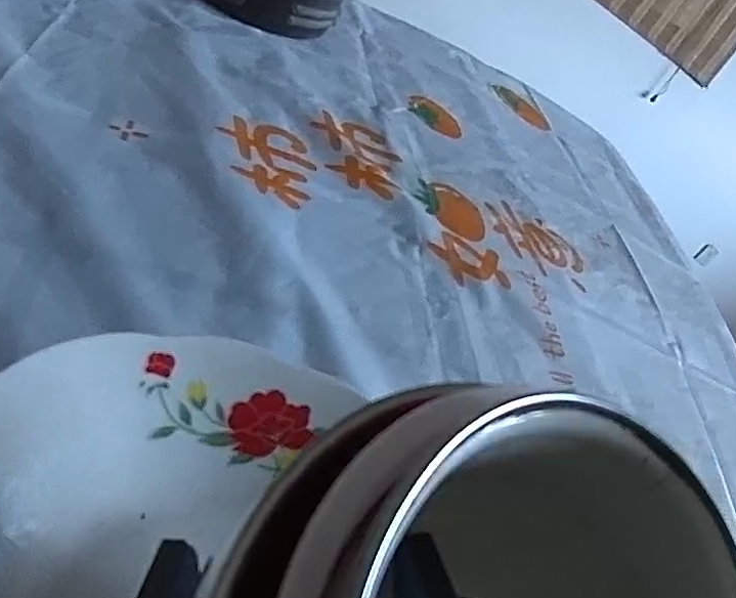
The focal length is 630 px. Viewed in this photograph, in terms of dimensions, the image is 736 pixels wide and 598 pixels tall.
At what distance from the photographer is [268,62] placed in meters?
0.435

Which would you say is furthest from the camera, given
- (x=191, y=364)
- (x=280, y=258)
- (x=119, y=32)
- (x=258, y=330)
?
(x=119, y=32)

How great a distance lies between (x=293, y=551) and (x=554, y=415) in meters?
0.058

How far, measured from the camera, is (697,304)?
1.905 ft

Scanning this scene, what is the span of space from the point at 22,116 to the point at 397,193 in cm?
22.3

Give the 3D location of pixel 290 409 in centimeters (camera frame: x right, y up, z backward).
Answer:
(-2.3, -3.2, -18.1)

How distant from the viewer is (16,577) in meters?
0.122

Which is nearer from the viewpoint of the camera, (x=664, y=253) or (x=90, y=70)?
(x=90, y=70)

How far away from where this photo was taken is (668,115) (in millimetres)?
2002

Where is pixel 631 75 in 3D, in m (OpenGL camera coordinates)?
(0.897, 0.779, -1.905)

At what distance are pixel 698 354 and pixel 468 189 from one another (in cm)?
25.5

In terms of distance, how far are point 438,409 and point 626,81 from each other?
2153 mm

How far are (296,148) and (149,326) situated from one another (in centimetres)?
18.0

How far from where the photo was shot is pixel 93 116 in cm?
29.7

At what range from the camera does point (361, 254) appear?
323mm

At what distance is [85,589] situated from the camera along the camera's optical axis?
0.437 ft

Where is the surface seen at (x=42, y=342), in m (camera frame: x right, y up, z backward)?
(-0.112, -0.012, -0.195)

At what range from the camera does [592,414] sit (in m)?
0.118

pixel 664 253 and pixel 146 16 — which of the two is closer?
pixel 146 16

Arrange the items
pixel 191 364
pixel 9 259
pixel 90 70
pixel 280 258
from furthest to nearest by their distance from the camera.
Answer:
pixel 90 70, pixel 280 258, pixel 9 259, pixel 191 364

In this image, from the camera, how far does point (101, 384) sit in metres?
0.152

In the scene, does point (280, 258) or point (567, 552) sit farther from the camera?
point (280, 258)

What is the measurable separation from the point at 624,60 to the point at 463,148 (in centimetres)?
172.0
